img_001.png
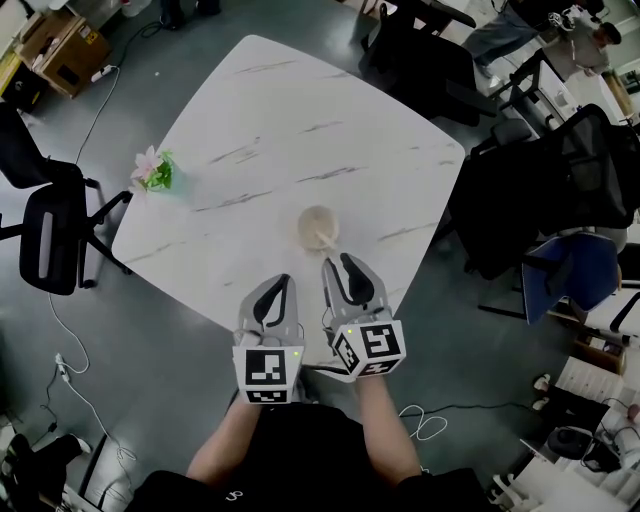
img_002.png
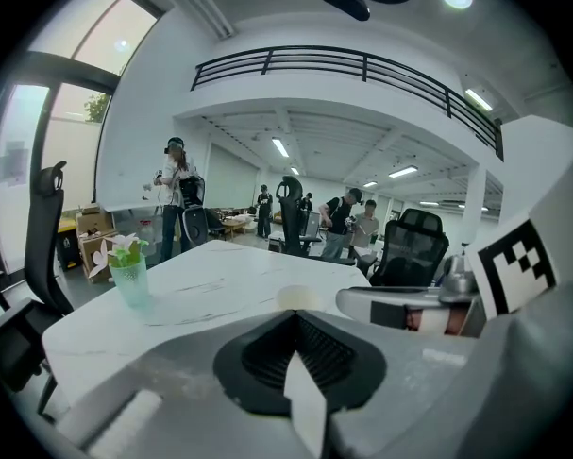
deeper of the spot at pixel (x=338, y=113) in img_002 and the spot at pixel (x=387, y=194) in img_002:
The spot at pixel (x=387, y=194) in img_002
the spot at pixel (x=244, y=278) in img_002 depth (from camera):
1.5 ft
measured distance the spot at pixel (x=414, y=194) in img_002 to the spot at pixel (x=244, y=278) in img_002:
19.6 ft
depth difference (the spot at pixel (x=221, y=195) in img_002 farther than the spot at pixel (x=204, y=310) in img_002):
12.0 ft
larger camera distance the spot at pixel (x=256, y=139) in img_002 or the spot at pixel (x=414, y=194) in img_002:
The spot at pixel (x=414, y=194) in img_002
